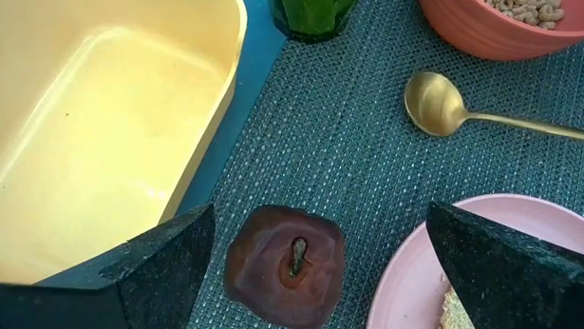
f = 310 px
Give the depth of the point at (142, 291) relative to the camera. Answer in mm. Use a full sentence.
From the viewpoint of this photo, the point at (142, 291) is 67 millimeters away.

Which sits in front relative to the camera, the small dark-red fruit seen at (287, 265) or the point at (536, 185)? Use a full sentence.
In this photo, of the small dark-red fruit seen at (287, 265) and the point at (536, 185), the one closer to the camera is the small dark-red fruit seen at (287, 265).

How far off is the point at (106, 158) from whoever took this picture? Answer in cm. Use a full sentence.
The z-distance from the camera to the point at (106, 158) is 21.4 centimeters.

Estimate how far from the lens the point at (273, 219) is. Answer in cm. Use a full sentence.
In camera coordinates, the point at (273, 219) has a depth of 14.7 centimeters.

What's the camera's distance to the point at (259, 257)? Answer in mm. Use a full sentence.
From where the picture was taken, the point at (259, 257) is about 140 millimeters away.

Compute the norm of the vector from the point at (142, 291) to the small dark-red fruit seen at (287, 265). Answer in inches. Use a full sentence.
The distance of the point at (142, 291) from the small dark-red fruit seen at (287, 265) is about 3.2 inches.

